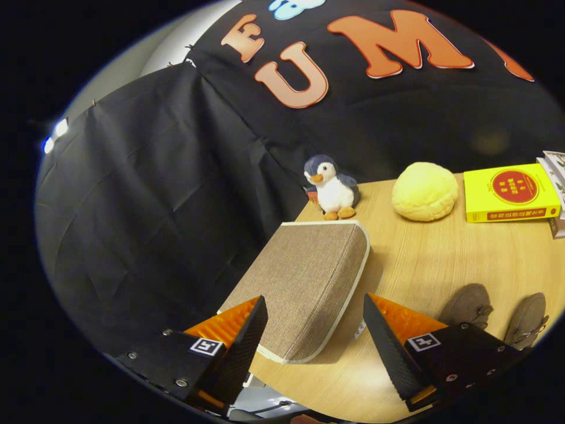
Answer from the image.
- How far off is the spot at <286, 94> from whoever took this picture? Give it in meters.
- 0.672 meters.
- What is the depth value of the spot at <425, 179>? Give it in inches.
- 13.0 inches.
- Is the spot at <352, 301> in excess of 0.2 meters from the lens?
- Yes.
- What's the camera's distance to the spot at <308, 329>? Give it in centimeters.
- 19.8 centimeters.
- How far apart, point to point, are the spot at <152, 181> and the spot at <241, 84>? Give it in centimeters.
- 66.8 centimeters.
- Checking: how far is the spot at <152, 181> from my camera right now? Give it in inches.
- 28.9 inches.
